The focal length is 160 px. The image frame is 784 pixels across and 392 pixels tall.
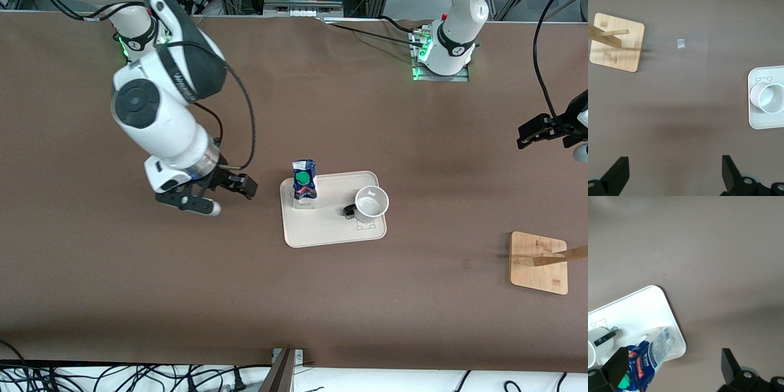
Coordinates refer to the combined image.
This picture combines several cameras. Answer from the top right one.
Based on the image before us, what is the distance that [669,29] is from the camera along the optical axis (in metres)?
0.522

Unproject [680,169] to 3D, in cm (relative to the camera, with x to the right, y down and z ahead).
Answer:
(-2.0, 27.2, 60.0)

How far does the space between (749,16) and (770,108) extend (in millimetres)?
313

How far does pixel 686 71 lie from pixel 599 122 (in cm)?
36.2

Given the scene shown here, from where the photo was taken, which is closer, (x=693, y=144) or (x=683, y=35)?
(x=683, y=35)

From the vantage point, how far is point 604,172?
600mm

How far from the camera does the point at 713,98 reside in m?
0.559

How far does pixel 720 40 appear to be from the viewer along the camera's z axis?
529 mm

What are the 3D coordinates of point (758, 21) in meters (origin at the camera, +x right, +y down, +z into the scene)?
(0.239, -0.254, 0.521)

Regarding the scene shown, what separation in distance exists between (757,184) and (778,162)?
24.31 inches

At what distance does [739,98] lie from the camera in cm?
56.0

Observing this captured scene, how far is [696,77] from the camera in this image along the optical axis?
0.547 meters

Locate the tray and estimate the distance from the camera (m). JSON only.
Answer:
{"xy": [756, 80], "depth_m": 0.549}

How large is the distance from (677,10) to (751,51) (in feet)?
0.923

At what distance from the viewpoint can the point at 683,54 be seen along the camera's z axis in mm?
535

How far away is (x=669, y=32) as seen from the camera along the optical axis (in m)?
0.524

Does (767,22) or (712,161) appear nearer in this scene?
(767,22)
